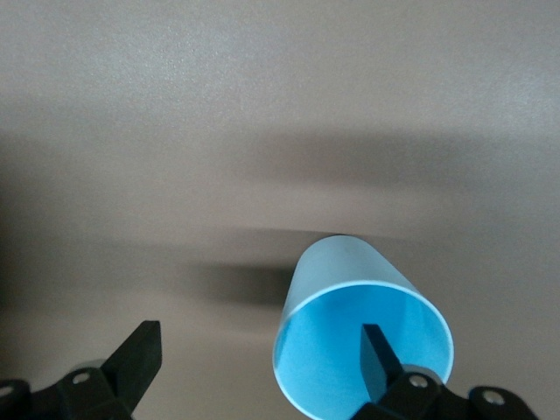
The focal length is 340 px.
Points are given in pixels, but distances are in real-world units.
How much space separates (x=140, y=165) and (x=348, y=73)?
0.135 m

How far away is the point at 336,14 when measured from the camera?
18.1cm

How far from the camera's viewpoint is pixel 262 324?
0.236m

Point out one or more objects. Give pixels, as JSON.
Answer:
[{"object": "blue cup", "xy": [355, 336]}]

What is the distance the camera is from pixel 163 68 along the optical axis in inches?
7.52

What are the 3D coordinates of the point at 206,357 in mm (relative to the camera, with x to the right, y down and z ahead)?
(-55, 105, 246)

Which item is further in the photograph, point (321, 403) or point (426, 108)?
point (426, 108)

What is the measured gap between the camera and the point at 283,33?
18.4 centimetres

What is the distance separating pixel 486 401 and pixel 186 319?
19.1 cm

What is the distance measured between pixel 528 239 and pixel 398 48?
14.4cm

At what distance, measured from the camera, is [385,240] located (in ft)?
0.709

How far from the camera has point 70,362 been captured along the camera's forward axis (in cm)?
25.2

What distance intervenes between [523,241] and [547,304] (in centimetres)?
5.2

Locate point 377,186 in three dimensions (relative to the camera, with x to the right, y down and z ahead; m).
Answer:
(0.058, -0.016, 0.207)

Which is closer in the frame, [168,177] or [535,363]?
[168,177]

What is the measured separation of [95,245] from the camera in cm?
22.4

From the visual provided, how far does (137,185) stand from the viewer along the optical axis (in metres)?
0.211
